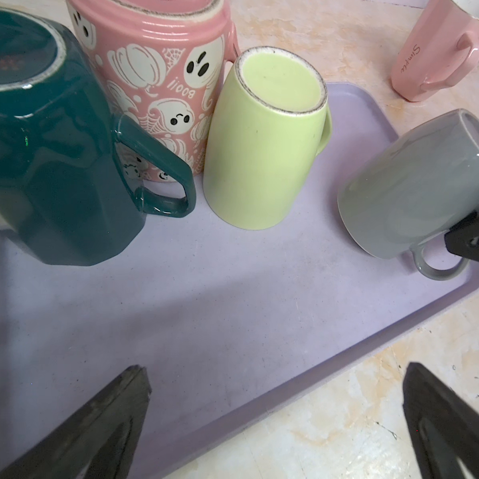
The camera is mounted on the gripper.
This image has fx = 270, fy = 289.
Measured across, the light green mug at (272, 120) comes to 0.070 meters.
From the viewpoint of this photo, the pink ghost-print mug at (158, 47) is 0.134 meters away.
